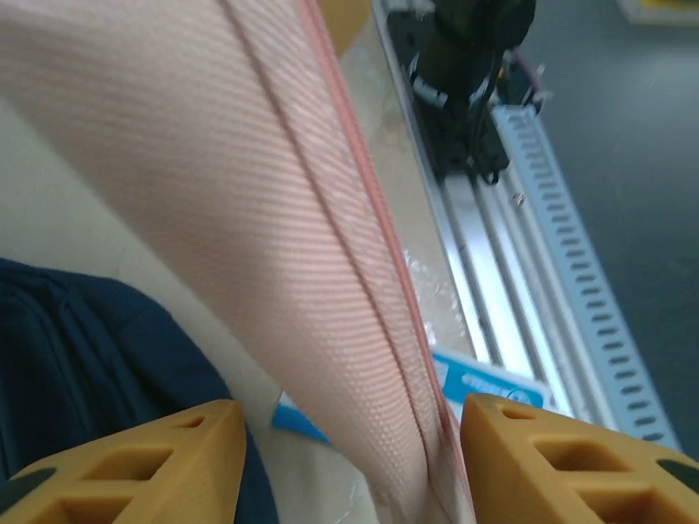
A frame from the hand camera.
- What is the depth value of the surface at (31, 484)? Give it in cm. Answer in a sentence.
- The estimated depth of the surface at (31, 484) from the camera is 6.1 cm.
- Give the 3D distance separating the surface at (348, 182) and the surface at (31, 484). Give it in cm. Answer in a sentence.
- A straight line from the surface at (348, 182) to the surface at (31, 484) would be 6.3 cm long.
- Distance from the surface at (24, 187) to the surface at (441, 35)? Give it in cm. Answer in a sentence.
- The Euclidean distance from the surface at (441, 35) to the surface at (24, 187) measures 33.5 cm.
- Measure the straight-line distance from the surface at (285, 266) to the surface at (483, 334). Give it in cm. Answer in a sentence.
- The surface at (483, 334) lies at a distance from the surface at (285, 266) of about 27.9 cm.
